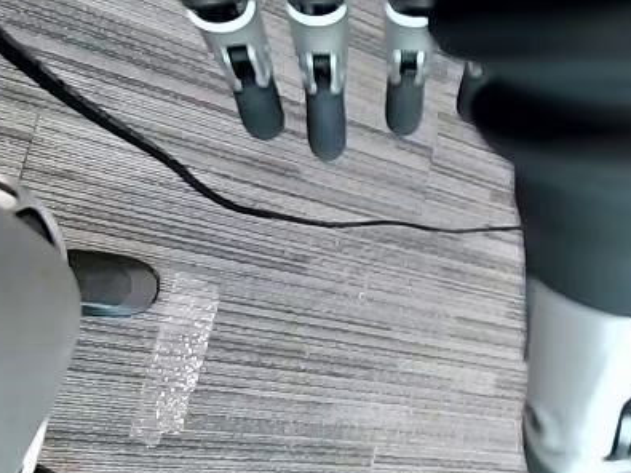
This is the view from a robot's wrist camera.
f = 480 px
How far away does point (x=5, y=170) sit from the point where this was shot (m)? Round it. 0.55m
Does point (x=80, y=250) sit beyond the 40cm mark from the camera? Yes
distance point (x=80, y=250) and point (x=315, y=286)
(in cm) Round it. 27cm
